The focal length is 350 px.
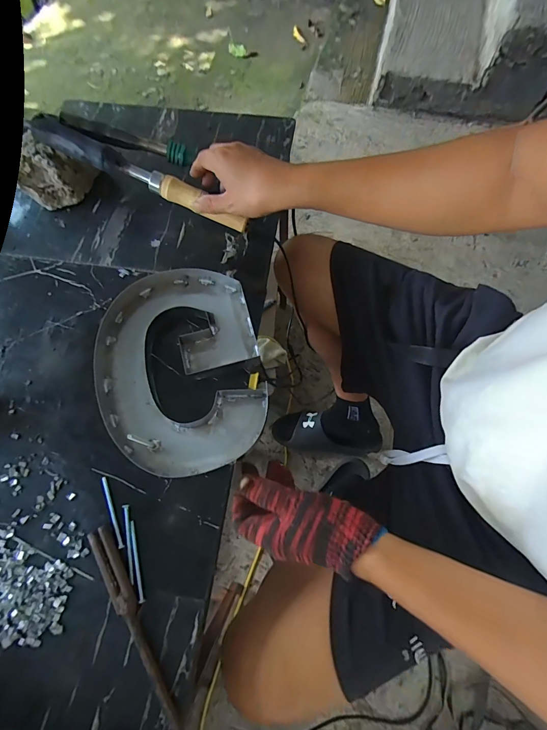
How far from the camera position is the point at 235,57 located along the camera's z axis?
1.871 meters

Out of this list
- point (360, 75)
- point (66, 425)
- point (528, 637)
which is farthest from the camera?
point (360, 75)

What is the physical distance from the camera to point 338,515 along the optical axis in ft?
1.053

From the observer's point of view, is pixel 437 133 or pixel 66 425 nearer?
pixel 66 425

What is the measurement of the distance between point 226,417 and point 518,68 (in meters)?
1.689

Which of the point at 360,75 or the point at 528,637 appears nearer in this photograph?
the point at 528,637

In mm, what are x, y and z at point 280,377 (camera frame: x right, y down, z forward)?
(20, 38, 1014)

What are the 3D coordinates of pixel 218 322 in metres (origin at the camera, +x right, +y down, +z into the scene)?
(-0.071, -0.055, 0.456)

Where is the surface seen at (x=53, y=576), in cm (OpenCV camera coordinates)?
(-22.3, 21.4, 35.6)

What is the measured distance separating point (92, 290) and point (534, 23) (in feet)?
5.426

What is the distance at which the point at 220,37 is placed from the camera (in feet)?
6.374

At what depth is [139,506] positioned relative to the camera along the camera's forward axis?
0.380 metres

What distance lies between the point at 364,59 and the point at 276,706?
242.2 centimetres

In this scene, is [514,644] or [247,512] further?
[247,512]

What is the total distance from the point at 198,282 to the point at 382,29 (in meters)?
2.300

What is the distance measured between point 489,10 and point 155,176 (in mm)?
2003

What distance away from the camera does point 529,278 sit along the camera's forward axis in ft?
3.763

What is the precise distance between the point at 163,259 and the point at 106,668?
1.517 feet

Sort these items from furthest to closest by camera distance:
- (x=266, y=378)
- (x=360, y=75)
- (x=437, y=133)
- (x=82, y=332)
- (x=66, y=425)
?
(x=360, y=75) → (x=437, y=133) → (x=266, y=378) → (x=82, y=332) → (x=66, y=425)

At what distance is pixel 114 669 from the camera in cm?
33.1

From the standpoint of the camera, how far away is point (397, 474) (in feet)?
1.506

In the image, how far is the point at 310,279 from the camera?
1.982 feet

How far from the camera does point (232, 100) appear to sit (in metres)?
1.800
